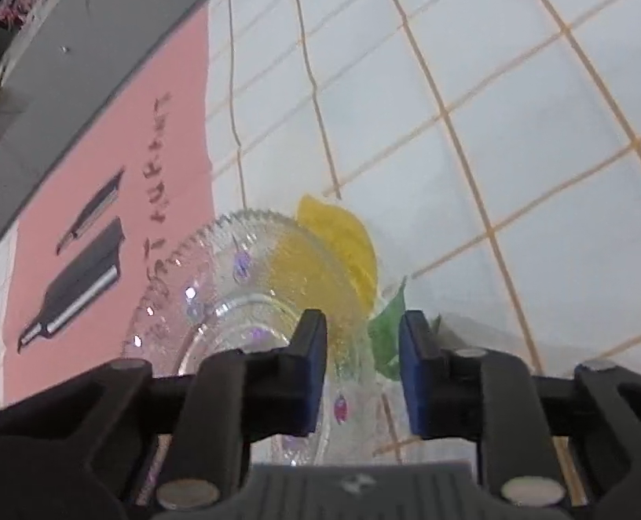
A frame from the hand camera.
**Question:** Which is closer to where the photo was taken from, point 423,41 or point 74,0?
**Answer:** point 423,41

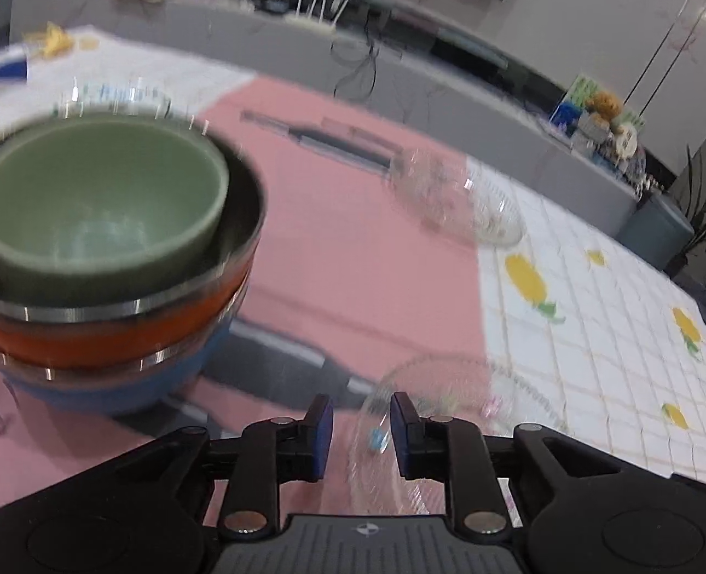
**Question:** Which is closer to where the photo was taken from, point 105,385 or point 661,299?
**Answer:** point 105,385

